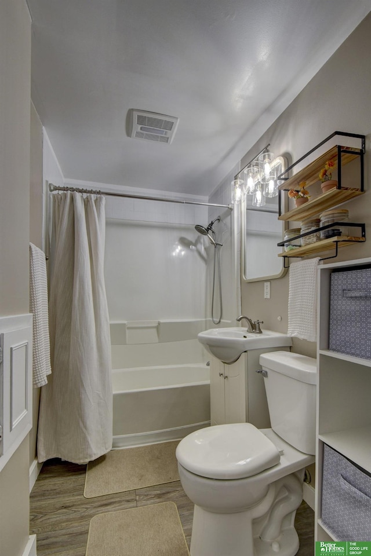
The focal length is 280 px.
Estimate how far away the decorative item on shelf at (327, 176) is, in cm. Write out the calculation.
Endpoints: (326, 161), (329, 190)
Real size ~ 14.1 cm
Size in pixels = sqrt((329 - 326)**2 + (190 - 161)**2) = 29 px
Distance from the camera = focal length * real size / size in pixels = 280 * 14.1 / 29 = 136.1 cm
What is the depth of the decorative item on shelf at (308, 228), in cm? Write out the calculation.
Endpoints: (309, 219), (309, 244)
Real size ~ 13.2 cm
Size in pixels = 244 - 219 = 25 px
Distance from the camera = focal length * real size / size in pixels = 280 * 13.2 / 25 = 147.8 cm
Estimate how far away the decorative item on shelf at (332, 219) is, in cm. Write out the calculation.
Endpoints: (334, 208), (334, 236)
Real size ~ 12.8 cm
Size in pixels = 236 - 208 = 28 px
Distance from the camera = focal length * real size / size in pixels = 280 * 12.8 / 28 = 128.0 cm
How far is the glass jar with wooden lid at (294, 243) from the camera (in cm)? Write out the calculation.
Endpoints: (292, 228), (292, 249)
Real size ~ 12.1 cm
Size in pixels = 249 - 228 = 21 px
Distance from the camera = focal length * real size / size in pixels = 280 * 12.1 / 21 = 161.3 cm
